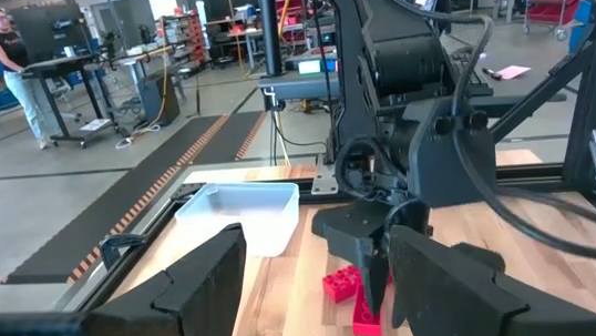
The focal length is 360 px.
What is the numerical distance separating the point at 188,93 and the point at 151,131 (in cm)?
108.9

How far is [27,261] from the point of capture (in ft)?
6.89

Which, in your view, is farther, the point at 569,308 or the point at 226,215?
the point at 226,215

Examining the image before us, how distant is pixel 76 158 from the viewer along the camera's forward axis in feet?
11.90

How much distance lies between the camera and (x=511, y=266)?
467 millimetres

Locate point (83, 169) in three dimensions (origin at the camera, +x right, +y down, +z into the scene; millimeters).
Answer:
(-2028, 10, 3303)

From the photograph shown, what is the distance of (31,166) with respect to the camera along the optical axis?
3573mm

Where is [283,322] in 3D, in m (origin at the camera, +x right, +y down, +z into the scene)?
(-0.019, 0.189, 0.433)

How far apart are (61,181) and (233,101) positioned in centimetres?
214.2

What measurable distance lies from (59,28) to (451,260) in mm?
4383

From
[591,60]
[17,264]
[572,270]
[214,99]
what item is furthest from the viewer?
[214,99]

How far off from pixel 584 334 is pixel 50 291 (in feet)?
7.65

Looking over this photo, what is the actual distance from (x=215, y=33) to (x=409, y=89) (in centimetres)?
548.3

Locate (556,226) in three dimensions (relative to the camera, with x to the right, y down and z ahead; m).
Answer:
(0.372, 0.085, 0.523)

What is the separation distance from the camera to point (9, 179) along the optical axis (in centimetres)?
335.7

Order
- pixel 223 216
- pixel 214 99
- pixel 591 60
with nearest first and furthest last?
pixel 591 60
pixel 223 216
pixel 214 99

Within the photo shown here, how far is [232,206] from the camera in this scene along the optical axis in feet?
2.22

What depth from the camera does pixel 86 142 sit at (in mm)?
3993

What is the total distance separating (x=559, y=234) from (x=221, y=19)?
5.43m

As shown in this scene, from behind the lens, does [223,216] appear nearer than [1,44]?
Yes

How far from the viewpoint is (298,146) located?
119.24 inches

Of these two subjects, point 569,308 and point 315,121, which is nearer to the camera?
point 569,308

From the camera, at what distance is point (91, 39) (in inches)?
147.19
